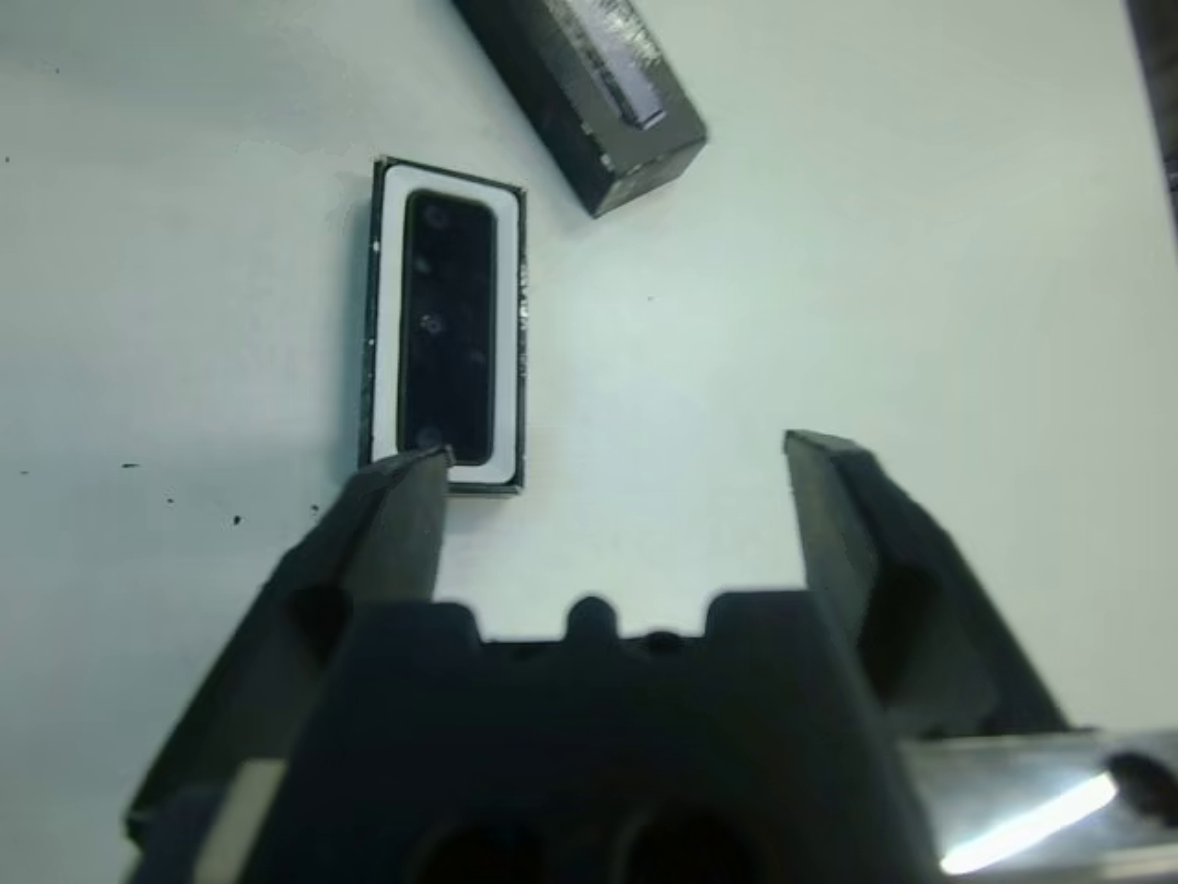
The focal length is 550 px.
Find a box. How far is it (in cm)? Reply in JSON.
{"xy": [582, 65], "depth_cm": 21.3}
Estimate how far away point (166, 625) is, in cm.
15.9
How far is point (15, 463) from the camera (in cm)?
14.9
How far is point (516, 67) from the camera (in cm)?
21.7
